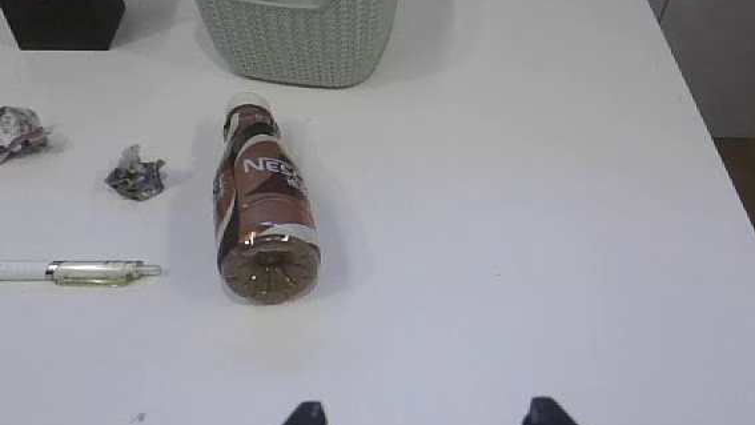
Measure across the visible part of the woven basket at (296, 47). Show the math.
Physical span: about 13.9 cm
Edges: (211, 37), (389, 37)
Span in the image = 389 - 211 = 178 px
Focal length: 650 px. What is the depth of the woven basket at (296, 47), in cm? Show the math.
Depth = focal length * physical span / span in the image = 650 * 13.9 / 178 = 50.8 cm
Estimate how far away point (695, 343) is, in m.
0.403
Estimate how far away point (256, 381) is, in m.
0.367
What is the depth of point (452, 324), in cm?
39.9
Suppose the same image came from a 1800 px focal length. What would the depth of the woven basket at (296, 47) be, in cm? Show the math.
Depth = focal length * physical span / span in the image = 1800 * 13.9 / 178 = 140.6 cm
